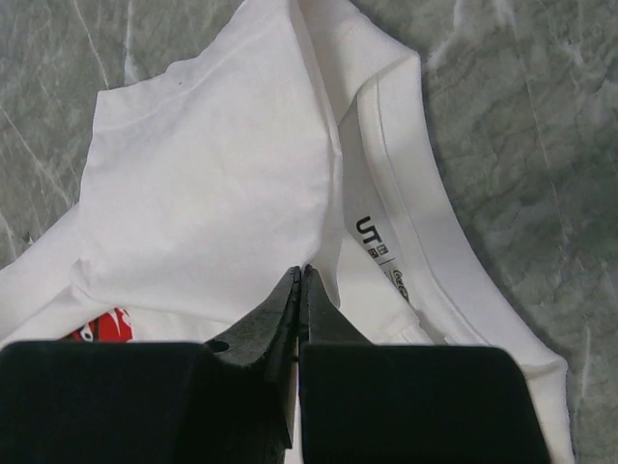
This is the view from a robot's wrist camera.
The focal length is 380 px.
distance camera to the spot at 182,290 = 23.4 cm
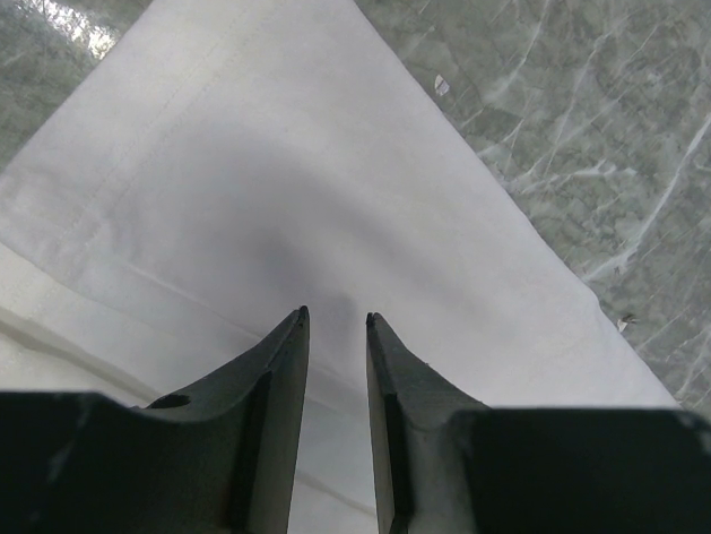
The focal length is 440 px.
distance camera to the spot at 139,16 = 12.9 cm
